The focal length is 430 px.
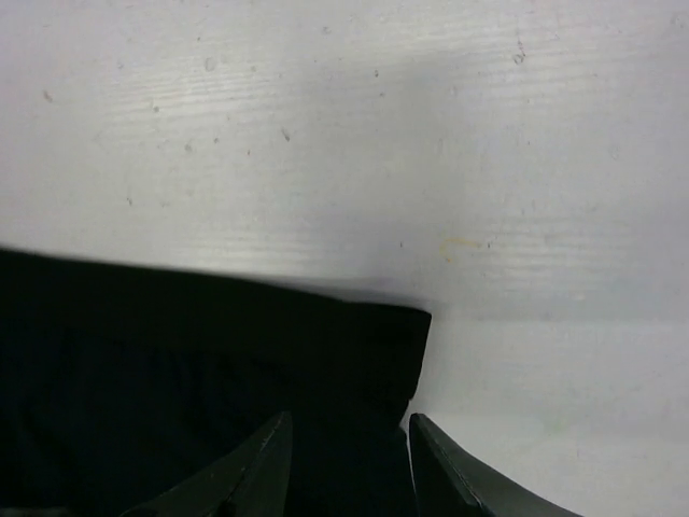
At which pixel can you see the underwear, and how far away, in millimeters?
(162, 366), 243 millimeters

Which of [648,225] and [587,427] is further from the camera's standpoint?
[587,427]

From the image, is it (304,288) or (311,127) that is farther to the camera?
(304,288)

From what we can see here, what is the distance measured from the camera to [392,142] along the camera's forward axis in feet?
0.560

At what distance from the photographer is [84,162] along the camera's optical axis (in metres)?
0.201

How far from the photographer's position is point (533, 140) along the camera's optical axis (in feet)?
0.528

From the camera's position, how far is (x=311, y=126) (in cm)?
17.3

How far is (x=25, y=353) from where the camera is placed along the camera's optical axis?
0.254m

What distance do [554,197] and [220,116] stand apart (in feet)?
0.468

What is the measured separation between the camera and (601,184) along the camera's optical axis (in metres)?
0.165

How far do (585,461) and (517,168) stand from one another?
19.4 cm

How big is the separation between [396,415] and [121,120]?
0.647ft

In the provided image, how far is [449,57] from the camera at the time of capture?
0.496ft

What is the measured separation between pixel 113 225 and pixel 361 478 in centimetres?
19.1

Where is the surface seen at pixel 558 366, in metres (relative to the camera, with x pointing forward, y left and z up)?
(0.218, -0.106, -0.053)

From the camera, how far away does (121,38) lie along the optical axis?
0.167m

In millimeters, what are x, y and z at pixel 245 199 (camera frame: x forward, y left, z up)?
(197, 50, 30)

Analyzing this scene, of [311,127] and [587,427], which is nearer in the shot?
[311,127]
